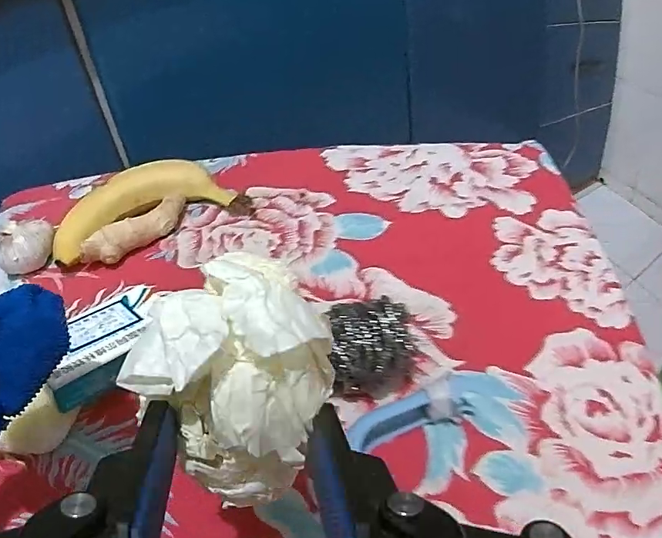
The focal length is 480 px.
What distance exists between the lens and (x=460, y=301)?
0.274 m

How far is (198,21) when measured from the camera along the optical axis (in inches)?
20.49

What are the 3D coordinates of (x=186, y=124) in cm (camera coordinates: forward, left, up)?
(59.4, 18.8, 19.7)

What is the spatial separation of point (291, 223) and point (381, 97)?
0.474 meters

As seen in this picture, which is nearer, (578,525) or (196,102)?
(578,525)

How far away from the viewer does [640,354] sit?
23.1 centimetres

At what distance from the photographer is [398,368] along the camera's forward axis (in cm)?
22.0

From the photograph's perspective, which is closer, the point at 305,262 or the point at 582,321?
the point at 582,321

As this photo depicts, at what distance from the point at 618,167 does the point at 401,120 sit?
86.3 cm

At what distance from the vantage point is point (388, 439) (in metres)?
0.212

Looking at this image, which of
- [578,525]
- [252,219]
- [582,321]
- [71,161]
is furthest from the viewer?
[71,161]

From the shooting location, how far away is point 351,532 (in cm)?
7.1

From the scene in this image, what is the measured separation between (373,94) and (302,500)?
0.656m

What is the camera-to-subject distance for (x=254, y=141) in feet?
2.176

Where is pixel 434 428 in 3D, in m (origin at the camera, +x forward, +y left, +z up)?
(0.215, -0.051, -0.075)

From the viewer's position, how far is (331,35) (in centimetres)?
62.5

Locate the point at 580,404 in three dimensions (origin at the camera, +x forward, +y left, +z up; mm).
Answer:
(215, -132, -66)

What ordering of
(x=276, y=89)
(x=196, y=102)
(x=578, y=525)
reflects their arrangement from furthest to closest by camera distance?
(x=276, y=89) > (x=196, y=102) > (x=578, y=525)

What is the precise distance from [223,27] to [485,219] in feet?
1.386

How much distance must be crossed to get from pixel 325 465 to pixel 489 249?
0.246m

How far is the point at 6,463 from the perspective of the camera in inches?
8.03

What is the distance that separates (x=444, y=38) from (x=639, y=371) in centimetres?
66.8

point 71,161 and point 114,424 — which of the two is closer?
point 114,424
